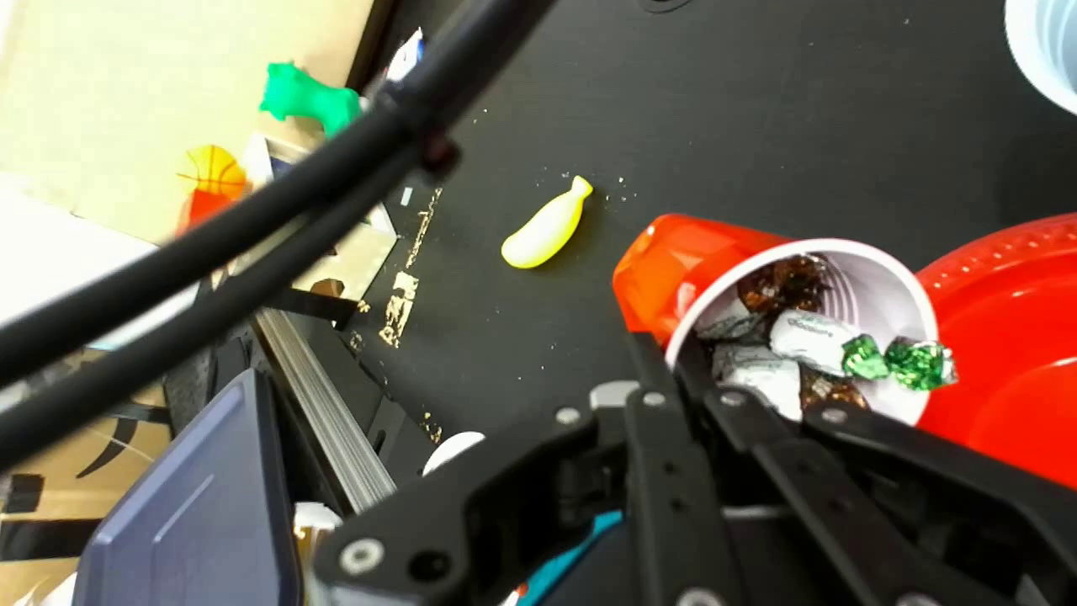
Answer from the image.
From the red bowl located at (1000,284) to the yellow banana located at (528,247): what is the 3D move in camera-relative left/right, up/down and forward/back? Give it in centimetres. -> left: 18.3 centimeters; up: 3.6 centimeters; forward: 23.7 centimeters
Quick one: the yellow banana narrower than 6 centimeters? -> yep
